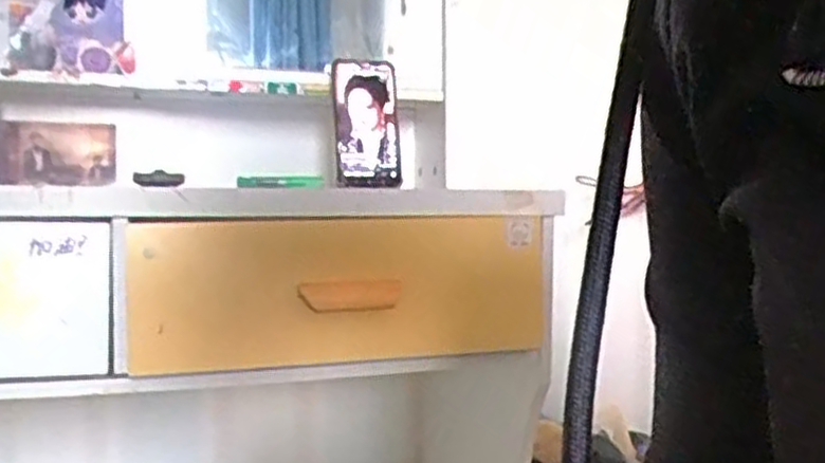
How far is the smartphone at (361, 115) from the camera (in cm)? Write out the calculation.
Opposite edges: (362, 60), (370, 188)
True size parallel to the image plane ≈ 14.8 cm
Size in pixels = √((370 − 362)² + (188 − 60)²) = 128 px
Focal length ≈ 810 px
Depth = focal length × true size / size in pixels = 810 × 14.8 / 128 = 93.7 cm
